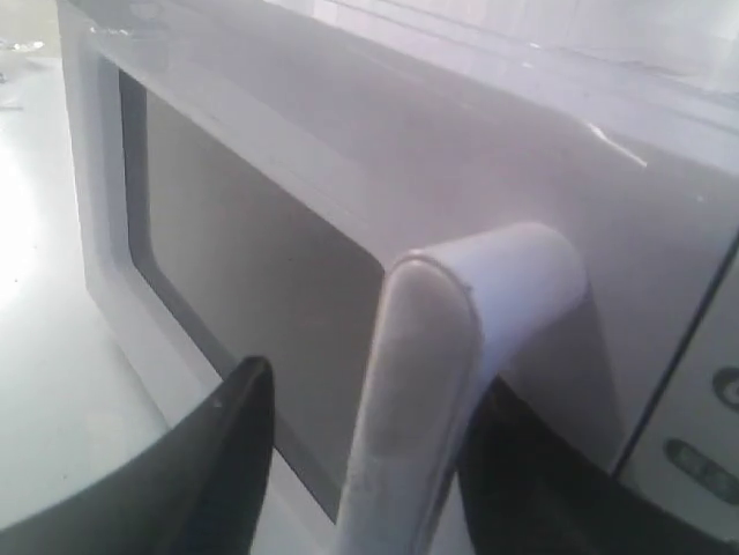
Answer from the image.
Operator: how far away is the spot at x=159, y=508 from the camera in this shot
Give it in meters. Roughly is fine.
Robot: 0.07 meters, roughly.
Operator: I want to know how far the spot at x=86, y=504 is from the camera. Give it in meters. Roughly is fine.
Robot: Estimated at 0.07 meters.
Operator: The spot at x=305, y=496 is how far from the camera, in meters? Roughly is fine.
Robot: It's roughly 0.21 meters from the lens.
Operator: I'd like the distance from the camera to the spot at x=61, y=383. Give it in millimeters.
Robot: 357 millimeters from the camera.
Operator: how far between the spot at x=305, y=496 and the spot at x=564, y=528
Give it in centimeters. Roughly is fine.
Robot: I'd say 17 centimeters.
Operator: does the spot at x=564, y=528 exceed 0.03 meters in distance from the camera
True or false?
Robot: true
